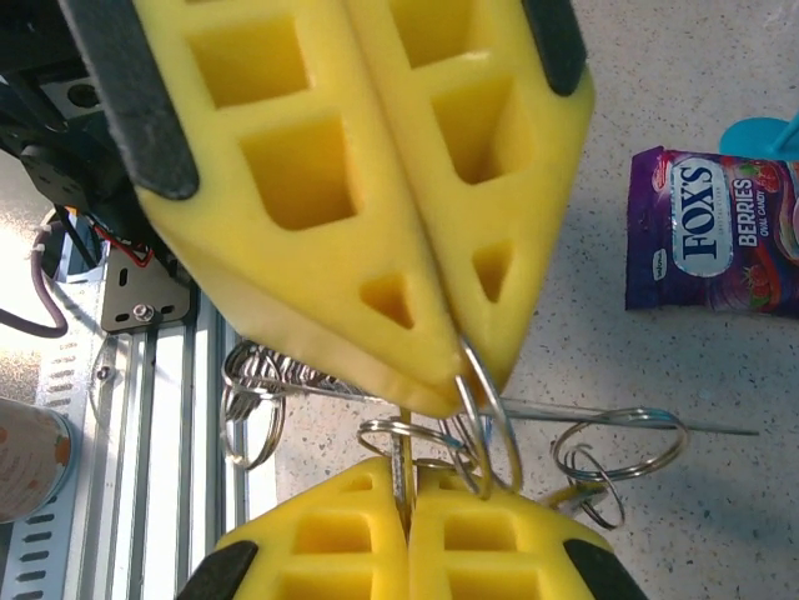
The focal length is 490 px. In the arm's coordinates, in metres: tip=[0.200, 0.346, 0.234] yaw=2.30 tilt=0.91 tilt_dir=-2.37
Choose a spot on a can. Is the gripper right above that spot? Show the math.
Can: pixel (38, 446)
Going straight down, the gripper lands at: (430, 523)
Error right in the image ≈ -0.238 m
Error up in the image ≈ 0.043 m
Image right, in the arm's axes = (cos(yaw), sin(yaw)) = (cos(2.30), sin(2.30)) = (-0.666, 0.746)
Image up, in the arm's axes = (-sin(yaw), cos(yaw)) = (-0.746, -0.666)
Move = error right × image right + error up × image up = -0.238 × (-0.666, 0.746) + 0.043 × (-0.746, -0.666) = (0.126, -0.206) m
Goal = tip + move = (0.200, 0.346) + (0.126, -0.206) = (0.326, 0.140) m
Distance to move = √(0.126² + (-0.206)²) = 0.241 m
Lined up (within 0.02 m)? 0.241 ≥ 0.02, so no
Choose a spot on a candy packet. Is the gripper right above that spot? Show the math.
Candy packet: pixel (712, 218)
Going straight down, the gripper lands at: (430, 523)
Error right in the image ≈ 0.198 m
Error up in the image ≈ 0.186 m
Image right, in the arm's axes = (cos(yaw), sin(yaw)) = (cos(2.30), sin(2.30)) = (-0.666, 0.746)
Image up, in the arm's axes = (-sin(yaw), cos(yaw)) = (-0.746, -0.666)
Move = error right × image right + error up × image up = 0.198 × (-0.666, 0.746) + 0.186 × (-0.746, -0.666) = (-0.271, 0.024) m
Goal = tip + move = (0.200, 0.346) + (-0.271, 0.024) = (-0.071, 0.370) m
Distance to move = √((-0.271)² + 0.024²) = 0.272 m
Lined up (within 0.02 m)? 0.272 ≥ 0.02, so no
